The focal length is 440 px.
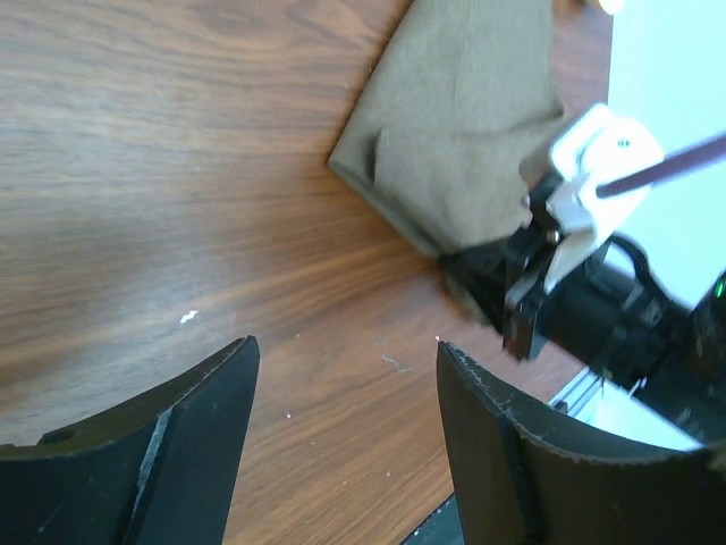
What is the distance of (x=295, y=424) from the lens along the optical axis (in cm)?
25.9

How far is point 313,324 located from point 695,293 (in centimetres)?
64.7

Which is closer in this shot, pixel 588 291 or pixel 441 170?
pixel 588 291

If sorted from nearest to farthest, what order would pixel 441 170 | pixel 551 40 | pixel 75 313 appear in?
1. pixel 75 313
2. pixel 441 170
3. pixel 551 40

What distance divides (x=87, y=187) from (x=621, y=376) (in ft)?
0.840

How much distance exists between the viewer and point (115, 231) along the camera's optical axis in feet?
0.579

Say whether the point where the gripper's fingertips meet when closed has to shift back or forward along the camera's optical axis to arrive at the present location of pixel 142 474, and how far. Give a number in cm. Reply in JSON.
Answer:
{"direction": "back", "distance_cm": 7.6}

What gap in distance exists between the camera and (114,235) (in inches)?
6.94

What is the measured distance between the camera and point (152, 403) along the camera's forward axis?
3.52 inches

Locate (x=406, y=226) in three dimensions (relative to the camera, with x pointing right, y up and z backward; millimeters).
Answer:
(26, 35, -316)

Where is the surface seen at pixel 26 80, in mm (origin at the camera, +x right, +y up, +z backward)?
(-118, 67, -151)

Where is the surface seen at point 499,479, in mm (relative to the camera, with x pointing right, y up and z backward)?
(23, -37, -80)

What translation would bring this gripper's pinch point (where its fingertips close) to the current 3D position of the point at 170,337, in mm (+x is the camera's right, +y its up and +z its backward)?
(-82, -3, -50)

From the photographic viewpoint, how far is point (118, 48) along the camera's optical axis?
0.170m

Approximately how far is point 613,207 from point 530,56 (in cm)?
32.5

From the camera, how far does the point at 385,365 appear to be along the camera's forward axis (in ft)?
1.037

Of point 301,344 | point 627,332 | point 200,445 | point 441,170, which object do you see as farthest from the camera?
point 441,170

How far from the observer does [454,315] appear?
38.0cm

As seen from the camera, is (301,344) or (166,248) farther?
(301,344)

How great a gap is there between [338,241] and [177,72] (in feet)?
0.402

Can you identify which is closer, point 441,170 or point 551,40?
point 441,170

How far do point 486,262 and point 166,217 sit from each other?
185 millimetres

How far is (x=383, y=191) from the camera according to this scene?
28.9 cm

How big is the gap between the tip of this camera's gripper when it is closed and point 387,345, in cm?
17.0

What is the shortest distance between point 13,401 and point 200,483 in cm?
11.0

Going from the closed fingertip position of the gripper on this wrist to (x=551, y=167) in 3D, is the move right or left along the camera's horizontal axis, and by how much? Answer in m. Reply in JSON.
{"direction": "right", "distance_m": 0.082}

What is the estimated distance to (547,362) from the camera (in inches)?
22.22
